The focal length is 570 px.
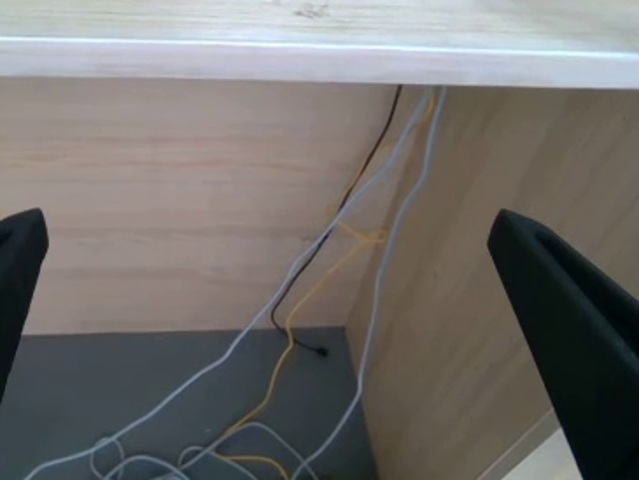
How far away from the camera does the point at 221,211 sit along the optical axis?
3.367 feet

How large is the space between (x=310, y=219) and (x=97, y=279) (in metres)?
0.436

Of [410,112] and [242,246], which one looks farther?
[242,246]

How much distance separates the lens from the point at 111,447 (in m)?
1.090

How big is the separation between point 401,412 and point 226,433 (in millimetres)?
358

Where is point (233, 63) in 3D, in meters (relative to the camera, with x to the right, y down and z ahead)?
(-0.035, -0.071, 0.234)

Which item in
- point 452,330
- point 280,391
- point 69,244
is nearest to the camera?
point 452,330

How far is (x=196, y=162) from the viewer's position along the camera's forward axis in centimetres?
93.7

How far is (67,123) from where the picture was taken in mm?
832

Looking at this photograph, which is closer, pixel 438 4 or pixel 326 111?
pixel 438 4

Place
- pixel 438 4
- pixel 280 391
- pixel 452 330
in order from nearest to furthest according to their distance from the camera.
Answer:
1. pixel 438 4
2. pixel 452 330
3. pixel 280 391

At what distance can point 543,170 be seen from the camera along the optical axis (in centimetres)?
68.1

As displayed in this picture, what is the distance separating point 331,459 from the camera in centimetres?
116.1

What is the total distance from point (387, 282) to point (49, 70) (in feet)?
3.040

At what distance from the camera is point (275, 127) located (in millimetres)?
916

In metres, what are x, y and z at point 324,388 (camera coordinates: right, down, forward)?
(0.010, 0.321, 1.253)

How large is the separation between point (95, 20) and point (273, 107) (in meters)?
0.670

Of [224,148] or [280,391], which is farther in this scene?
[280,391]

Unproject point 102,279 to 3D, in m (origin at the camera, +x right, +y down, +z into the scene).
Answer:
(-0.429, 0.080, 1.097)

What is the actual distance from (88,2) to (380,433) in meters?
1.040

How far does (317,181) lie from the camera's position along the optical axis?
3.334 ft

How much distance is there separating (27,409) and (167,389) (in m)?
0.289

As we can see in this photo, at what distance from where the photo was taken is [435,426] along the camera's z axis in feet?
3.044
